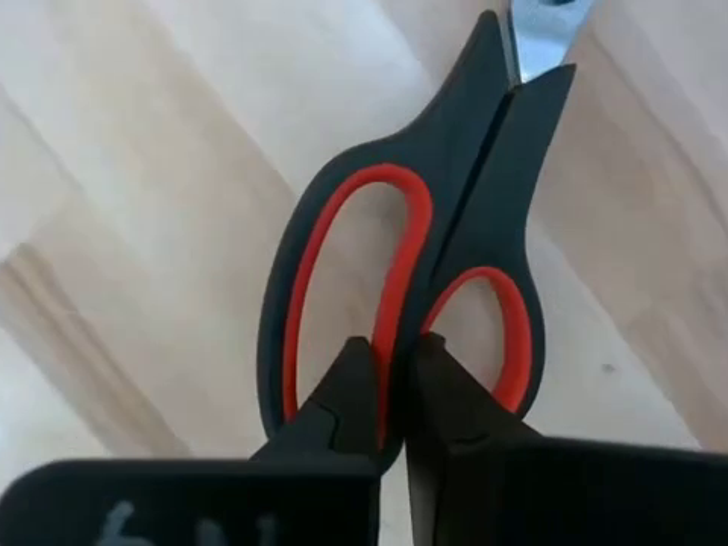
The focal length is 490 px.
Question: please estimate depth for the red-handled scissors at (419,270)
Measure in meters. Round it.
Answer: 0.10 m

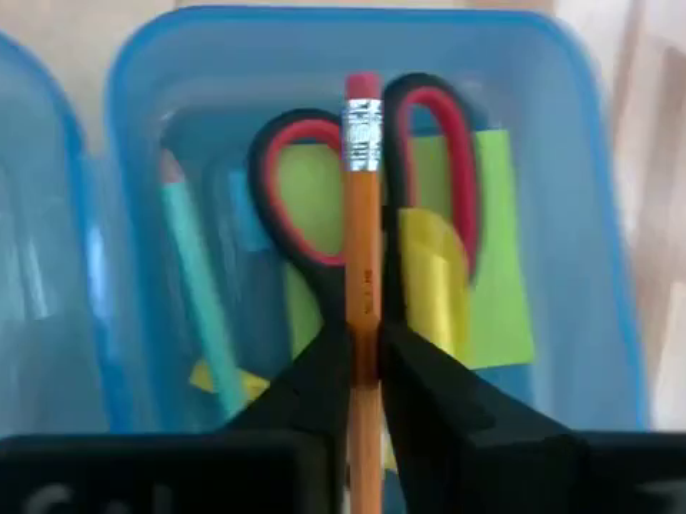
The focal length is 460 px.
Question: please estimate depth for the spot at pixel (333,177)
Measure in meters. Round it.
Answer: 0.14 m

